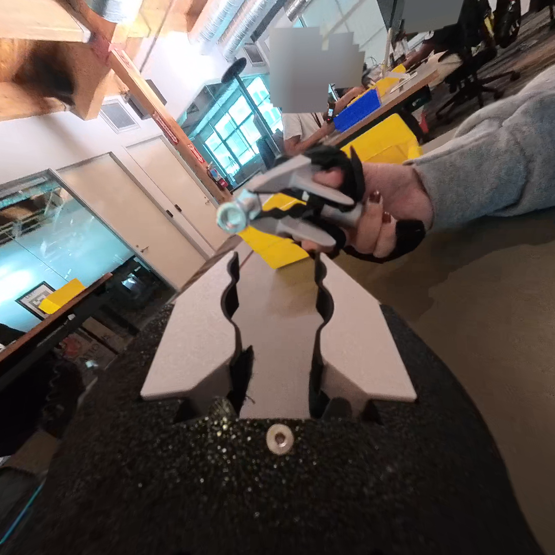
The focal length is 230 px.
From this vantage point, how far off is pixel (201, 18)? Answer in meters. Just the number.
3.63
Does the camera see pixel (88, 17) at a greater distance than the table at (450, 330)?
yes
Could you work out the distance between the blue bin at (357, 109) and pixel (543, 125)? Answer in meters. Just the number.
1.64
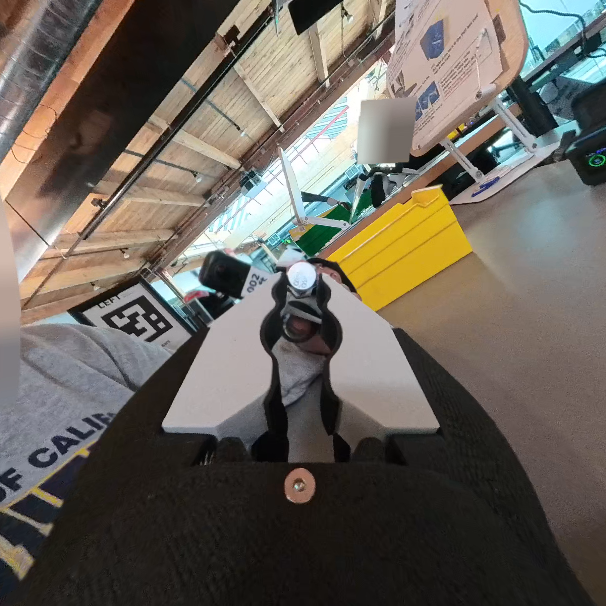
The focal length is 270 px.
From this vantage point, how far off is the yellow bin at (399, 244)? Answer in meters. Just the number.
0.38
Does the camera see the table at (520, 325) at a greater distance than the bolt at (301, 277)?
yes
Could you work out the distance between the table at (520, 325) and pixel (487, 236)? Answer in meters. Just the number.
0.23
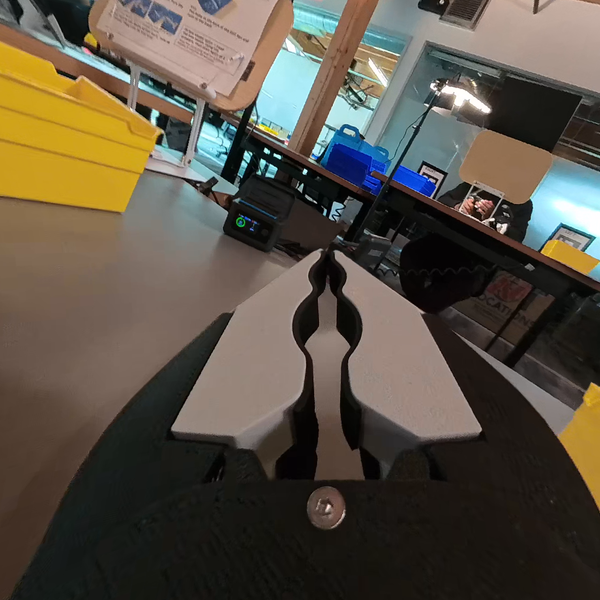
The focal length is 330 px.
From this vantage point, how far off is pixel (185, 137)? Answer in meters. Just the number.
3.32
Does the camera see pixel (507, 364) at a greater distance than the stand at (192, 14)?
yes
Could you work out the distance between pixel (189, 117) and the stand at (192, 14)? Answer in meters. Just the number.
0.27
